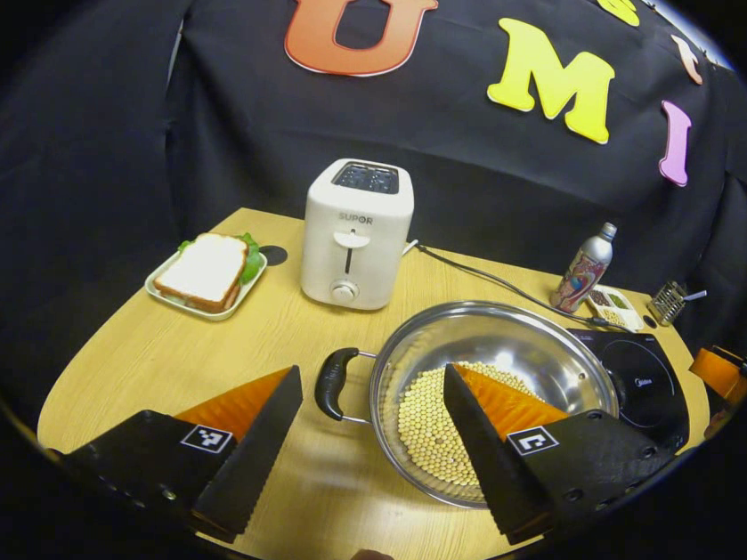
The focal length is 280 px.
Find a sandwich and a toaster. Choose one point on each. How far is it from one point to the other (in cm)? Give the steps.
Sandwich: at (203, 270), depth ≈ 29.3 cm
Toaster: at (354, 234), depth ≈ 28.6 cm
Offset across the image ≈ 19.1 cm
Depth offset = 29.3 − 28.6 = 0.7 cm
Total distance = √(offset across the image² + depth offset²) = √(19.1² + 0.7²) = 19.1 cm
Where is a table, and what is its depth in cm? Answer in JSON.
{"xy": [151, 354], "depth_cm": 20.7}
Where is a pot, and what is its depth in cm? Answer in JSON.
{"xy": [516, 345], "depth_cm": 28.4}
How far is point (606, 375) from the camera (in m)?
0.213
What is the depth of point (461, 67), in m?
0.449
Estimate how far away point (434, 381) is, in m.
0.254
